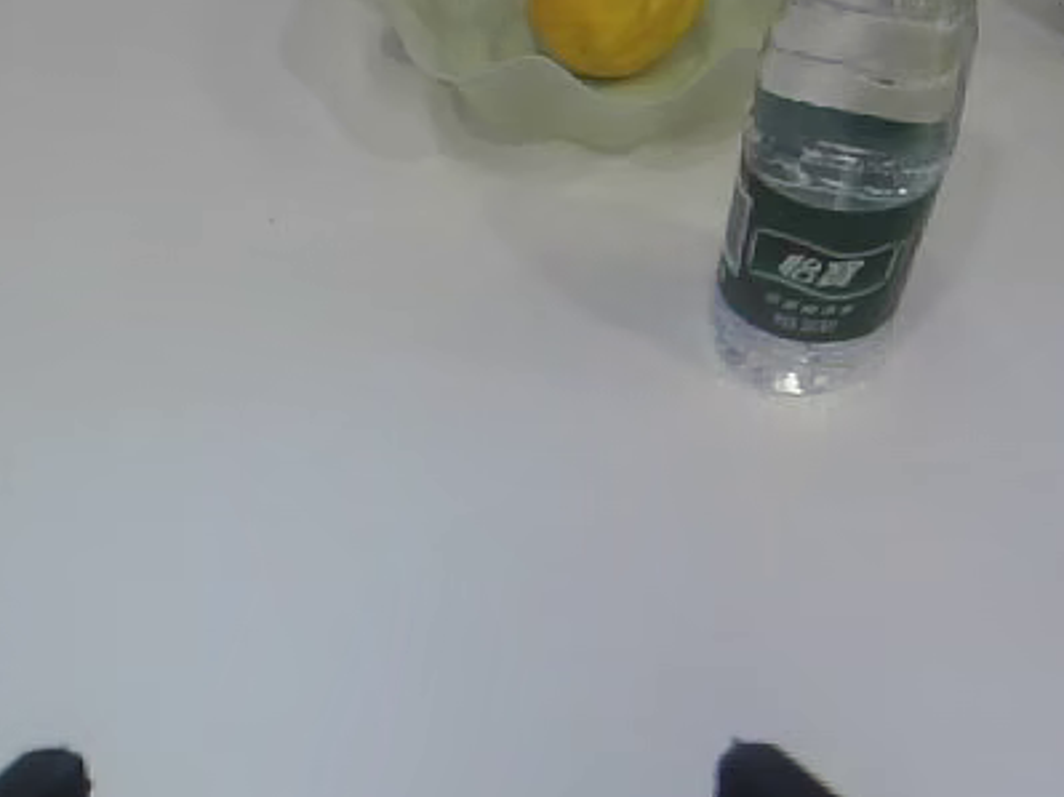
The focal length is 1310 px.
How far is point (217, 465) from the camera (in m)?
0.441
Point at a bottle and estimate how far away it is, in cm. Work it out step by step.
Location: (873, 38)
Edges: (751, 119), (949, 162)
Span in pixels = √((949 - 751)² + (162 - 119)²) = 203 px
Physical span ≈ 5.7 cm
Depth = focal length · physical span / span in pixels = 1310 · 5.7 / 203 = 36.8 cm
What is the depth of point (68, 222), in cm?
51.9
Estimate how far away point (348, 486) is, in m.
0.432
